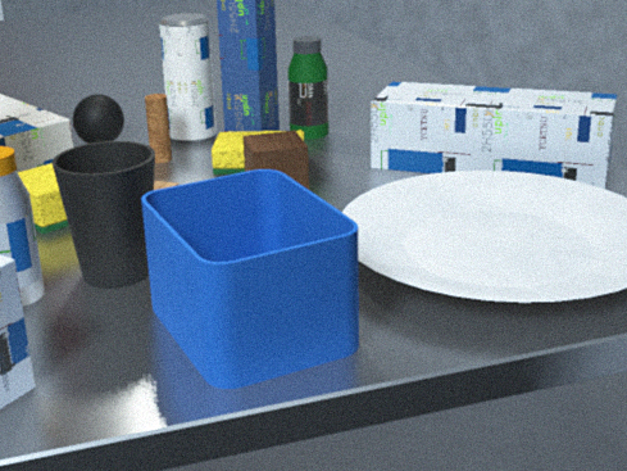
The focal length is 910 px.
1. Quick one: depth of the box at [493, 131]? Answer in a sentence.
That's 85.1 centimeters.
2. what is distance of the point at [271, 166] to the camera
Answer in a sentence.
That's 81.6 centimeters.
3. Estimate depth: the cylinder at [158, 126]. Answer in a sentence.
The camera is 92.2 centimeters from the cylinder at [158, 126].
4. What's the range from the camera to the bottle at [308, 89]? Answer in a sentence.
The bottle at [308, 89] sits about 97.3 centimeters away.
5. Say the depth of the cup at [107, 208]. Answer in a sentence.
That's 64.6 centimeters.
